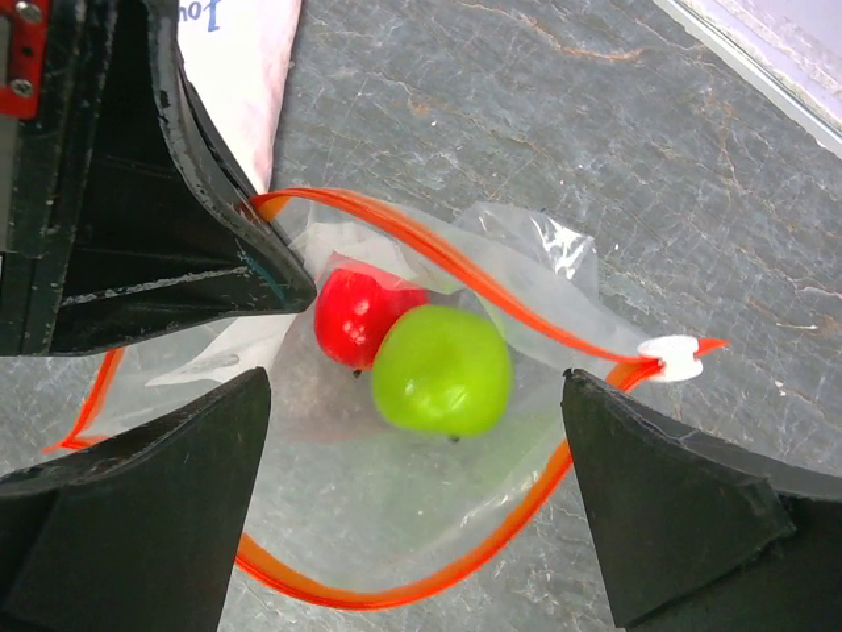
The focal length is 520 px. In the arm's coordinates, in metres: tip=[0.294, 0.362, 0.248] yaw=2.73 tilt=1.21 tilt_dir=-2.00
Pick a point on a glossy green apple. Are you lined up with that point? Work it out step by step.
Glossy green apple: at (442, 374)
Where the gripper would land if lowered straight down: (403, 443)
Offset right in the image: about 0.020 m
Offset up in the image: about 0.028 m
Image right, in the arm's axes = (cos(yaw), sin(yaw)) = (cos(2.73), sin(2.73)) = (-0.916, 0.400)
Image up, in the arm's axes = (-sin(yaw), cos(yaw)) = (-0.400, -0.916)
Move = offset right * image right + offset up * image up = 0.020 * (-0.916, 0.400) + 0.028 * (-0.400, -0.916) = (-0.030, -0.018) m
Goal = tip + move = (0.294, 0.362) + (-0.030, -0.018) = (0.264, 0.344) m
Distance to move = sqrt((-0.030)^2 + (-0.018)^2) = 0.035 m
Lined up (within 0.02 m)? 0.035 >= 0.02, so no
